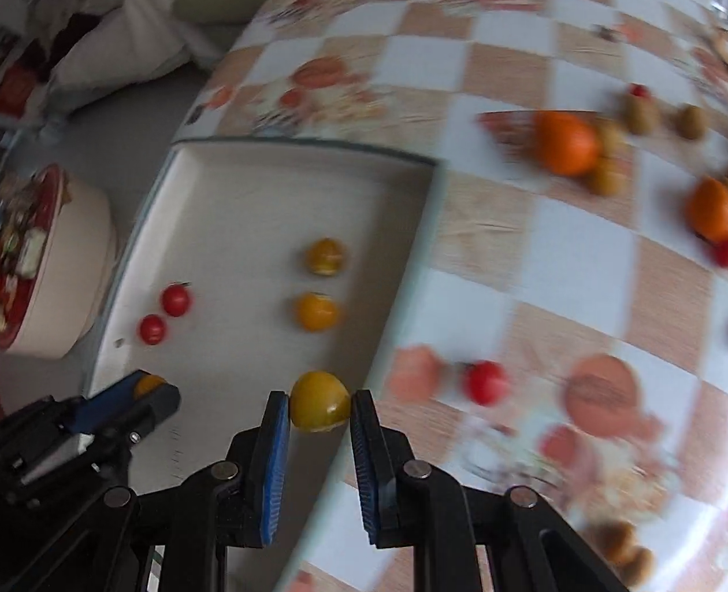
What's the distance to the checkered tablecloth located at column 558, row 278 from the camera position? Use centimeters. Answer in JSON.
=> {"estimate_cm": 17.0}
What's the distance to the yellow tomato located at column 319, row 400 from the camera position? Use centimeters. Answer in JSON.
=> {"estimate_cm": 11.4}
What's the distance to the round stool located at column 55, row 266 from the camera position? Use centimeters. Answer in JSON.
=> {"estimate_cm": 81.6}
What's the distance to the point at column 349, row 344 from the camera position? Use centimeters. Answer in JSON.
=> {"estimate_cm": 19.1}
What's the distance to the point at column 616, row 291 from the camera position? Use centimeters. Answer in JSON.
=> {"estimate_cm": 15.8}
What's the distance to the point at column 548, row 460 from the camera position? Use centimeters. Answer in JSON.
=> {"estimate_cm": 15.0}
